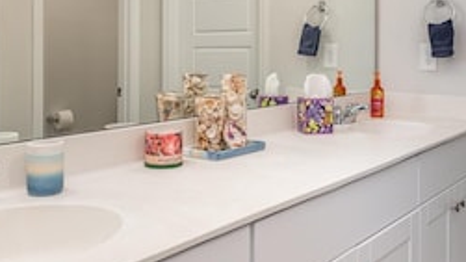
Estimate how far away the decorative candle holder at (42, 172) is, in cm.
125.5
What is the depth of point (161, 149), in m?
1.537
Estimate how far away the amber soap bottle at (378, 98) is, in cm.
264.6
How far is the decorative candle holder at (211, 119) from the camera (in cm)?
170.9
